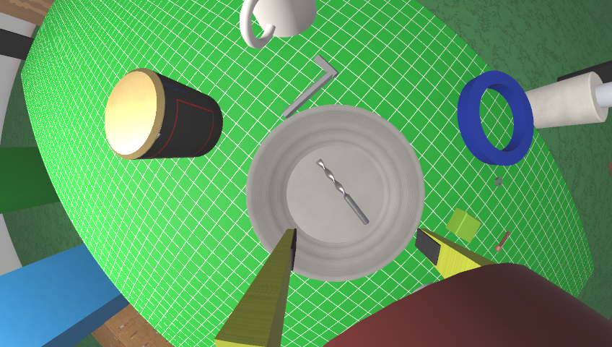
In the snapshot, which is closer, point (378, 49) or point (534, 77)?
point (378, 49)

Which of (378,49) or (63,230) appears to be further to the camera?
(63,230)

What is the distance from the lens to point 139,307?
0.957 feet

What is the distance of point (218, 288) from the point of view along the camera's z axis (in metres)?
0.268

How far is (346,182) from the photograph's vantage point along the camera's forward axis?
0.237m

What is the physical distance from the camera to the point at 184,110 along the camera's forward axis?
171 millimetres

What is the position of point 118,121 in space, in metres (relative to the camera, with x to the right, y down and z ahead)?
(-0.149, -0.041, 0.147)

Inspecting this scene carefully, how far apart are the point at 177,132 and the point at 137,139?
0.034m

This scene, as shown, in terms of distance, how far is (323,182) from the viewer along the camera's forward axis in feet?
0.787

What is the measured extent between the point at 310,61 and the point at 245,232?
0.200m

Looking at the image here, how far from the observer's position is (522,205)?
0.219 m

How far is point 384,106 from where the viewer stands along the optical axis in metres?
0.231

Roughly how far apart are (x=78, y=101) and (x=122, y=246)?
0.274m

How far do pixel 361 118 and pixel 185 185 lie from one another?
21.3 cm

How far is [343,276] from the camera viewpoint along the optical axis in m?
0.230

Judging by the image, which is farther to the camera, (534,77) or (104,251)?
(534,77)

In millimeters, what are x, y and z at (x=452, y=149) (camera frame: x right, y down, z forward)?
(160, -26, 226)
